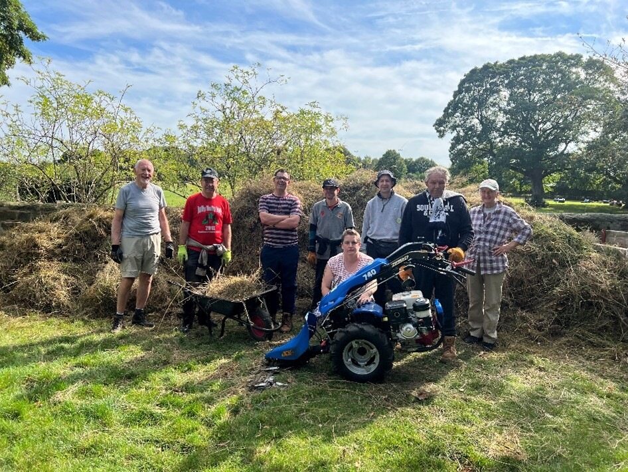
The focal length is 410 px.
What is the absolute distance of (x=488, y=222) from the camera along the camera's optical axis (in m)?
4.39

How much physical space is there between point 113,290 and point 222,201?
6.83 feet

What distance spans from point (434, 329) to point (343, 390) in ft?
2.98

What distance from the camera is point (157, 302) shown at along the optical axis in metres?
5.73

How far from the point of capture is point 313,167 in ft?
29.6

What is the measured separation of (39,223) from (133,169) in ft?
7.29

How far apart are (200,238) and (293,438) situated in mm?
2792

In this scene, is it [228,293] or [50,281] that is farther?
[50,281]

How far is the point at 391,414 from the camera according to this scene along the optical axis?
116 inches

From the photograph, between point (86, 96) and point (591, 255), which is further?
point (86, 96)

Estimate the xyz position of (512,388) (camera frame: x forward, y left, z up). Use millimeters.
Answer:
(3414, -1646, -1265)

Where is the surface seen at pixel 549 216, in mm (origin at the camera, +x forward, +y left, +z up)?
(6375, -3650, 304)

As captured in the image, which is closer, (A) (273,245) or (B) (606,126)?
(A) (273,245)

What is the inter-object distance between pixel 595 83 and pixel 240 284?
36.4m

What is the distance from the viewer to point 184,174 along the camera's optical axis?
30.1 feet

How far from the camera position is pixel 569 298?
16.6 ft

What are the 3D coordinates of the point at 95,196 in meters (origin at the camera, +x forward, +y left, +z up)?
(8.35, 4.44, 0.80)

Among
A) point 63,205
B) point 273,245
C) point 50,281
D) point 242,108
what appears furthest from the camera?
point 242,108

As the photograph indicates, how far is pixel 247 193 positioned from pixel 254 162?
1.81m

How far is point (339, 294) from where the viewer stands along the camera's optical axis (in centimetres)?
348

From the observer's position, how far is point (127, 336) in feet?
15.3

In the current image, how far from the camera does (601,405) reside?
316 cm

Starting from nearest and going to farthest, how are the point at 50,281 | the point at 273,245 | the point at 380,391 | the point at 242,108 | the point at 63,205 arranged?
the point at 380,391, the point at 273,245, the point at 50,281, the point at 63,205, the point at 242,108
